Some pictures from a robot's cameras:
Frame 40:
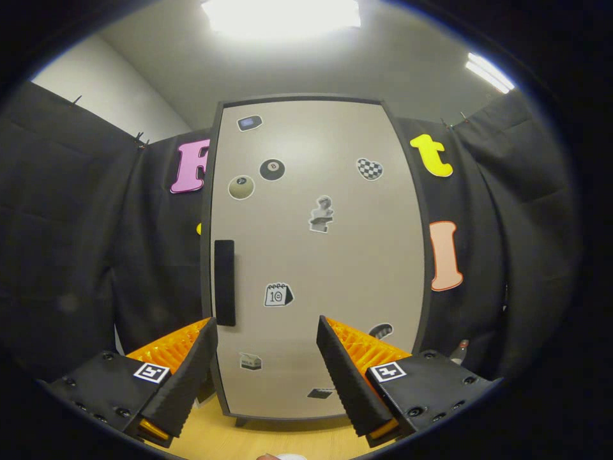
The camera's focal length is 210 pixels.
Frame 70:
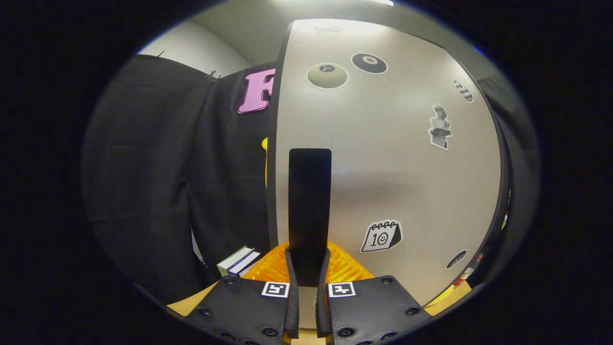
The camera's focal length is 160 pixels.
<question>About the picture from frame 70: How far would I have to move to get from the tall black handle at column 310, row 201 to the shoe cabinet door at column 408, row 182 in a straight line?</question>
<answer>The distance is about 10.7cm.</answer>
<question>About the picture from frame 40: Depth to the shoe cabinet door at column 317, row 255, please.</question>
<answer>Approximately 30.2cm.</answer>
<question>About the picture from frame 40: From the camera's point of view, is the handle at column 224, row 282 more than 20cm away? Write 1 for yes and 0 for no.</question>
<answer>1</answer>
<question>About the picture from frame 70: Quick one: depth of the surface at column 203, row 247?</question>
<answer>The camera is 72.2cm from the surface at column 203, row 247.</answer>
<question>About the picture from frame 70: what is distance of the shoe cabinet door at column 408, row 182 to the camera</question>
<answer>Around 14.2cm.</answer>
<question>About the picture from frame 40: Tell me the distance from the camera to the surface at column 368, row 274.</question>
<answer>The depth is 30.0cm.</answer>
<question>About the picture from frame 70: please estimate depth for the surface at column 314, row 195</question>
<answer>About 11.1cm from the camera.</answer>
